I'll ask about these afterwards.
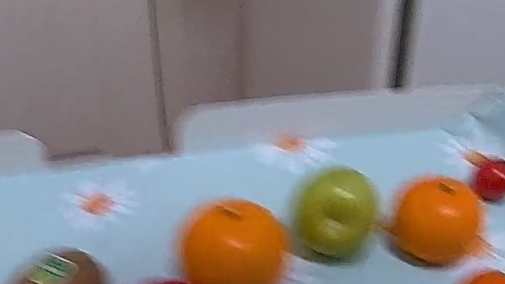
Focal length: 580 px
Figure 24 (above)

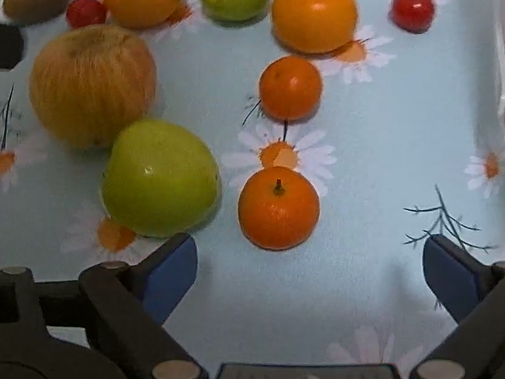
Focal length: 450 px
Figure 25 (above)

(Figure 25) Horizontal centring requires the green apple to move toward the right.
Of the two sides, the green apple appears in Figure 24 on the right.
